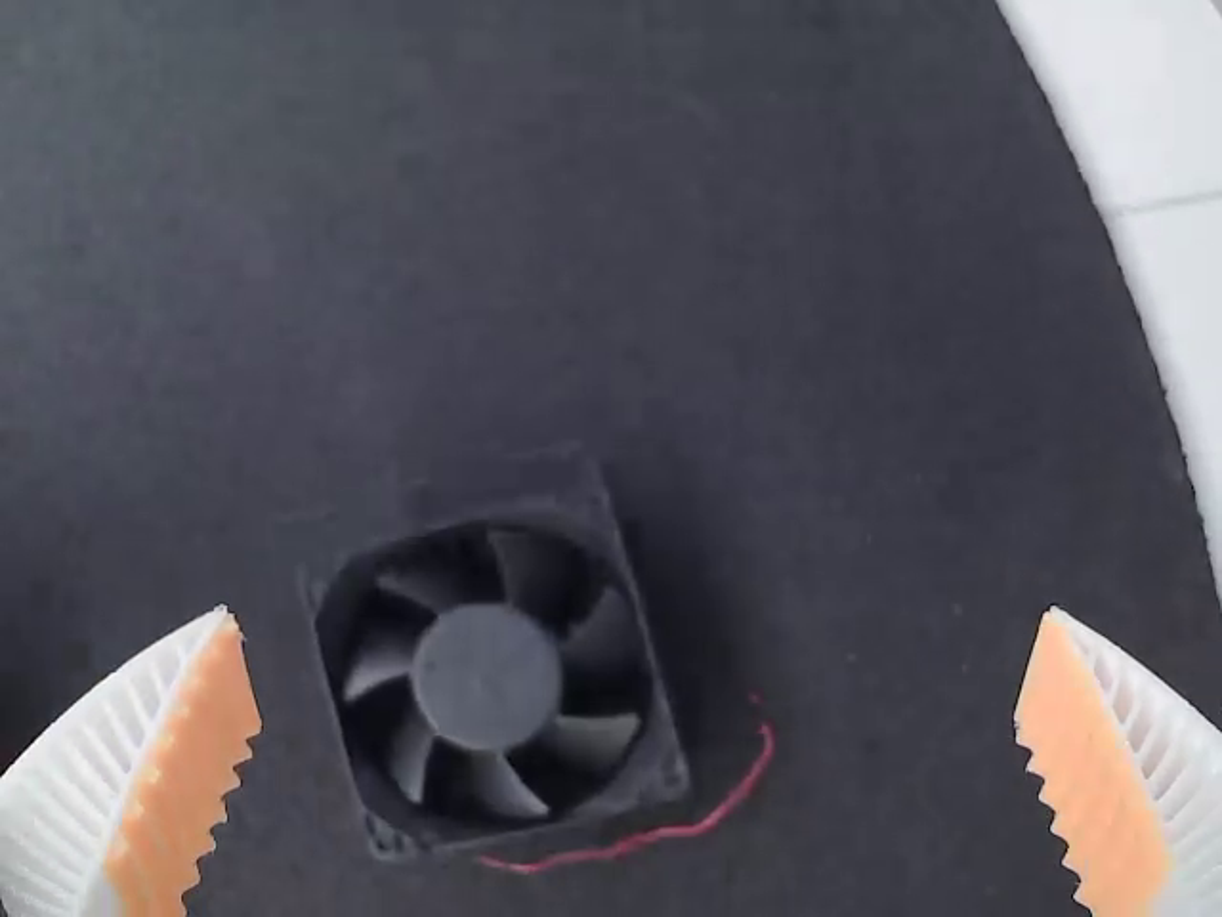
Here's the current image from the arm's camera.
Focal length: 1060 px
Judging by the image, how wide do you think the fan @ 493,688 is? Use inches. 3.5 in
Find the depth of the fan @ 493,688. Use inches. 11.4 in
